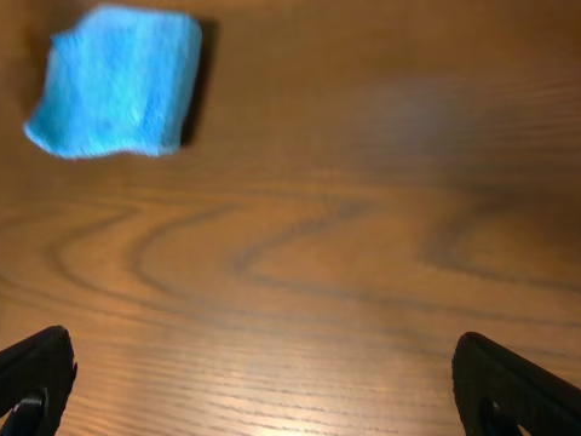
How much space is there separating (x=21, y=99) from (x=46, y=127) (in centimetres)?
12.3

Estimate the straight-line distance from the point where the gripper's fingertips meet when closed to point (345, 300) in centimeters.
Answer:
17.9

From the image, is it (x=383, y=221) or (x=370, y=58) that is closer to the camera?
(x=383, y=221)

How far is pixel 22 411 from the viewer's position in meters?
0.078

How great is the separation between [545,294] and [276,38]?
265mm

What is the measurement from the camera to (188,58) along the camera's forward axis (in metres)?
0.312

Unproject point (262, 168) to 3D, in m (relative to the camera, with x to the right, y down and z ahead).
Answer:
(-0.023, -0.038, 0.304)

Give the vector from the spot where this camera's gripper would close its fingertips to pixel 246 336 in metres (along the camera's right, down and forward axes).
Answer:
(-0.024, 0.051, 0.188)

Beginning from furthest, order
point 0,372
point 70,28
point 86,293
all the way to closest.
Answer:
point 70,28 → point 86,293 → point 0,372

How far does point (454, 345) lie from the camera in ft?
0.800

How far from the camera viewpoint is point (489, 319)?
0.791ft

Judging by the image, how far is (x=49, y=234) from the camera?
1.175 feet

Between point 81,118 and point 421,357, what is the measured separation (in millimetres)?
327

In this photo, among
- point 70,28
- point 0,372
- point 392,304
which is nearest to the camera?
point 0,372

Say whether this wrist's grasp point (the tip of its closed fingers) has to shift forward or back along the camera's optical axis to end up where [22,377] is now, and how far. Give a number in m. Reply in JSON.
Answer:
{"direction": "back", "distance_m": 0.023}

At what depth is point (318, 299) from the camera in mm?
272

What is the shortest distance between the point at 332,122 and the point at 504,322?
171mm

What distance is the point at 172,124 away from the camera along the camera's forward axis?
0.308 m

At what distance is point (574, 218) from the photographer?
0.239m

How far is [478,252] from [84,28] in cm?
36.7

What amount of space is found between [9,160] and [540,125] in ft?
1.569

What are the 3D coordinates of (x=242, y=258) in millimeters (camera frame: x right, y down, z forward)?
(-36, 30, 295)

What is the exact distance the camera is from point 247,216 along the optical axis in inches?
11.83

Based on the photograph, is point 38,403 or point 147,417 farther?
point 147,417

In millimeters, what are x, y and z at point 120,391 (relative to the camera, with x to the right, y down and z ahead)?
(-136, 139, 303)

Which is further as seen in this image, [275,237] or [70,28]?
[70,28]

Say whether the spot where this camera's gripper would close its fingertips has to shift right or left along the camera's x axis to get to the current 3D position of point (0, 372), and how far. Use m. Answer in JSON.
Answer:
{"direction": "left", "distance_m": 0.046}
